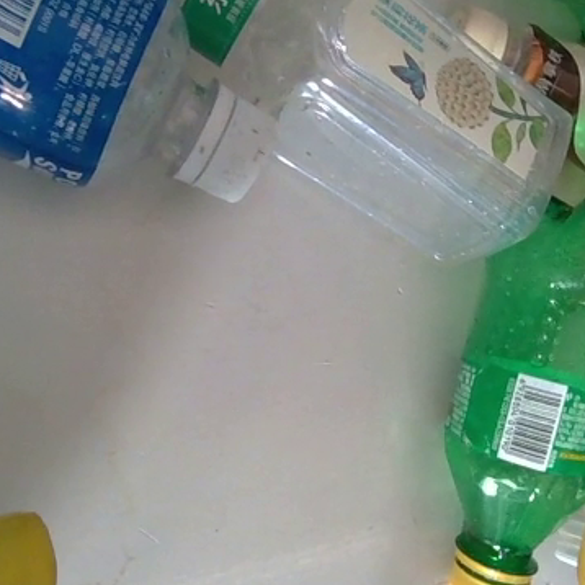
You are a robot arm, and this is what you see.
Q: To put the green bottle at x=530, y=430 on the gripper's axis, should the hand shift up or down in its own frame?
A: down
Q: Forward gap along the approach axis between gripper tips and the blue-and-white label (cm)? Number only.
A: 9.1
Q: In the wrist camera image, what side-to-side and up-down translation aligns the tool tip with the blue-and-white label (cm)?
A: 6.3 left; 6.7 up
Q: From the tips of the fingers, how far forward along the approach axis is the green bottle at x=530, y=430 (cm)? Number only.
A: 11.0
